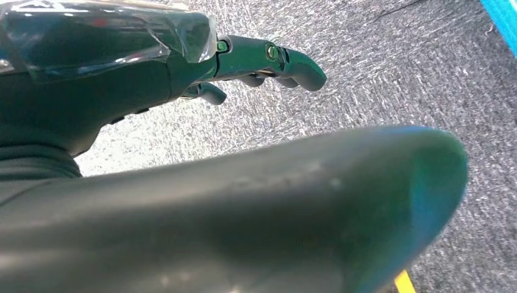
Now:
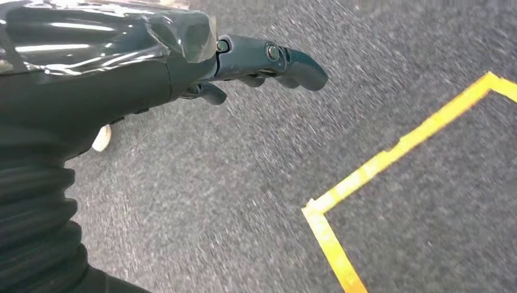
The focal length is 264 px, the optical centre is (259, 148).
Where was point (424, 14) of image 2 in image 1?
out of view
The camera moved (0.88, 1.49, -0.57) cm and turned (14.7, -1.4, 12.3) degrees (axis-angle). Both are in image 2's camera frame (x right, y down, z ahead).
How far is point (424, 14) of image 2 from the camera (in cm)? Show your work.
In image 1: out of view, so can't triangulate
Depth ≈ 31.4 cm
